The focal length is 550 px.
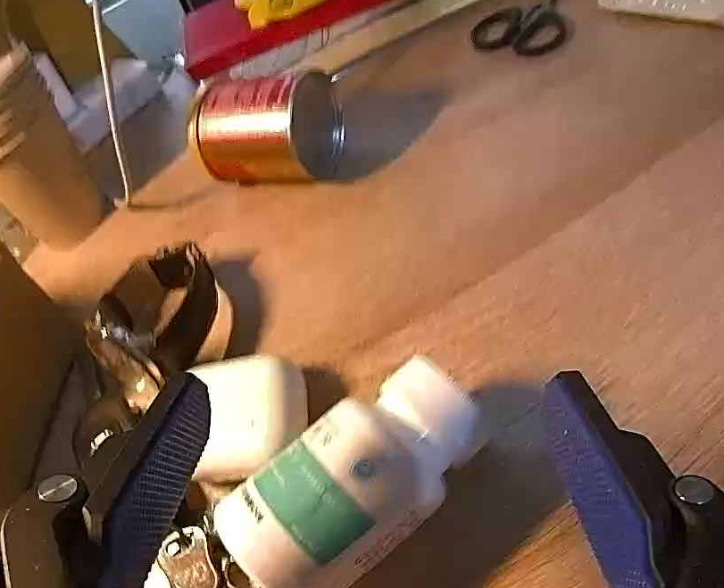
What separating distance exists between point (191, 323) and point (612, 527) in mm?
177

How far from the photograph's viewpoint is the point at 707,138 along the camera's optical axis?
8.33 inches

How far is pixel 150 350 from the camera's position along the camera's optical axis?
198 mm

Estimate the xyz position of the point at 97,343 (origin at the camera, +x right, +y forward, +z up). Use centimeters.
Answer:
(-11.0, 21.2, -2.3)

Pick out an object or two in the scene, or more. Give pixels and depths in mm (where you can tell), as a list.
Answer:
- green label (315, 505): 134 mm
- copper-coloured can (266, 128): 240 mm
- table (695, 271): 180 mm
- black strap (169, 298)
- white earbud case (250, 413): 181 mm

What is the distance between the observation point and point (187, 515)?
0.178 m

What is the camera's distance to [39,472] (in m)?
0.210

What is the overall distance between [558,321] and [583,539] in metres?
0.079

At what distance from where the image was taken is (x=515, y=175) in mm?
237

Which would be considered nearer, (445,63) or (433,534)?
(433,534)

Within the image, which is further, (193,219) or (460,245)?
(193,219)

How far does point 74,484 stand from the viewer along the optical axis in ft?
0.248

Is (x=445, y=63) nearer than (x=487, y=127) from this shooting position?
No

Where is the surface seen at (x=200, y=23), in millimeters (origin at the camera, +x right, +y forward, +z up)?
(-127, 374, 205)

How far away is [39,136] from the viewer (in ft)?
0.855

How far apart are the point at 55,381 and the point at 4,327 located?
0.136 feet

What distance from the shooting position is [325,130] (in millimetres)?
264

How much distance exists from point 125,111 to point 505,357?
0.357 meters
